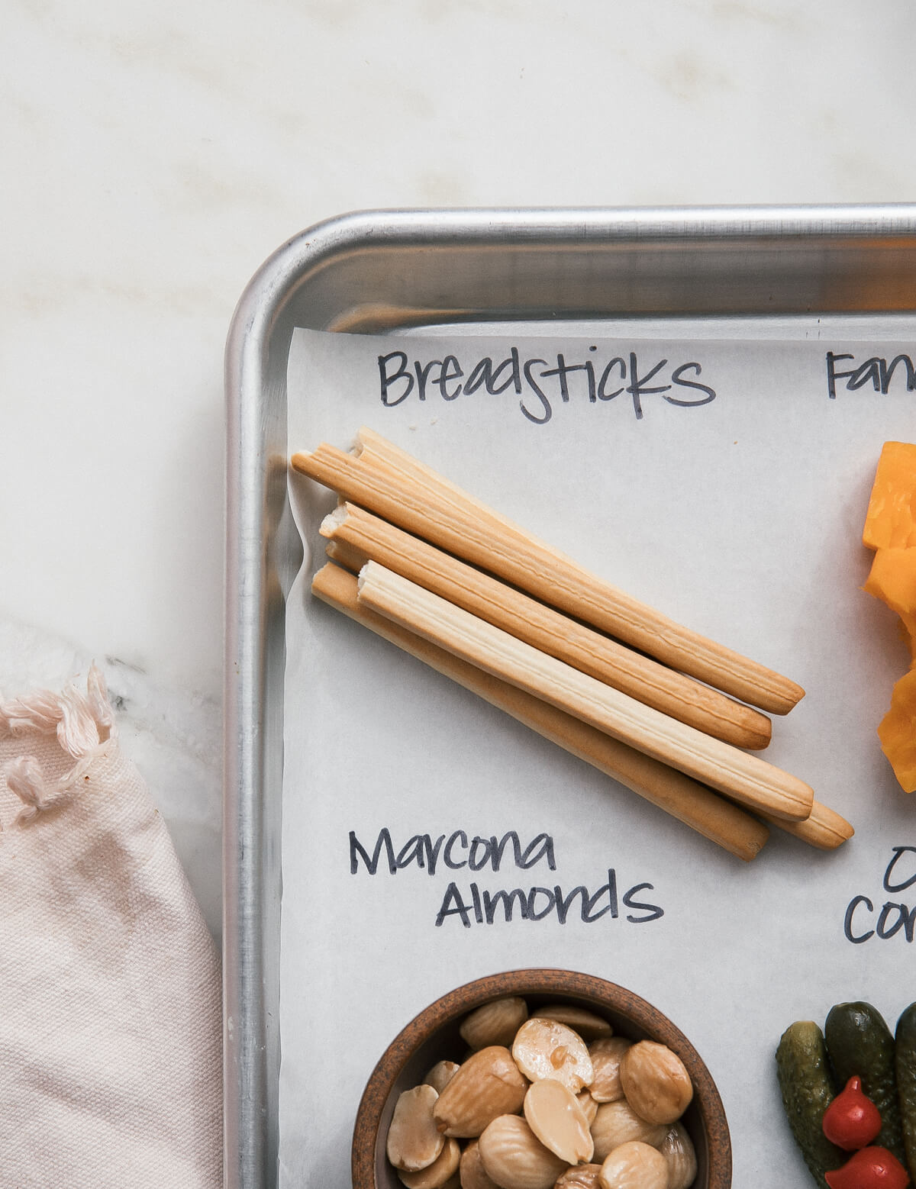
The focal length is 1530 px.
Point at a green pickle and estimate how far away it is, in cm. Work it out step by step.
Location: (867, 1063)
Opposite edges: (843, 1003), (905, 1161)
Size in the image = √((905 − 843)² + (1161 − 1003)²) = 170 px
Actual size ≈ 3.8 cm
Distance = focal length × actual size / size in the image = 1530 × 3.8 / 170 = 34.2 cm
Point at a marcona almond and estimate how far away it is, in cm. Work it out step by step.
Location: (479, 1093)
Opposite edges: (441, 1131), (513, 1061)
Size in the image = √((513 − 441)² + (1131 − 1061)²) = 100 px
Actual size ≈ 2.1 cm
Distance = focal length × actual size / size in the image = 1530 × 2.1 / 100 = 32.1 cm
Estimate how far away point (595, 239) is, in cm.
37.1
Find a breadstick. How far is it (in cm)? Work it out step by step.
Location: (530, 565)
Opposite edges: (295, 454), (791, 704)
Size in the image = √((791 − 295)² + (704 − 454)²) = 555 px
Actual size ≈ 13.3 cm
Distance = focal length × actual size / size in the image = 1530 × 13.3 / 555 = 36.7 cm
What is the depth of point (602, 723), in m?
0.358
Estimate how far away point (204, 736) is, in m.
0.393
